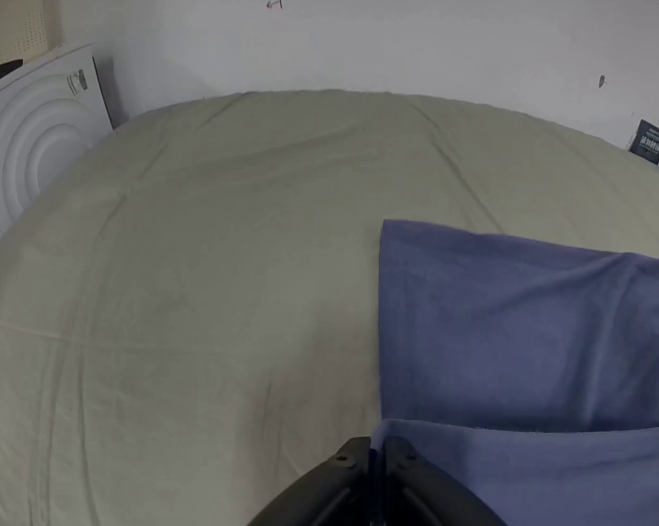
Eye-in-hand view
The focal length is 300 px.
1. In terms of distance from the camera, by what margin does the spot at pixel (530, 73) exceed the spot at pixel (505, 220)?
approx. 14.8 inches
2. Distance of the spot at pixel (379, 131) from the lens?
approx. 17.5 inches
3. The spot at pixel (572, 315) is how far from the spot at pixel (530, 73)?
approx. 33.9 inches
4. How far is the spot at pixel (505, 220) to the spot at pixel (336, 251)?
approx. 7.0 inches
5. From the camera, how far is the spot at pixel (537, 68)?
approx. 24.8 inches
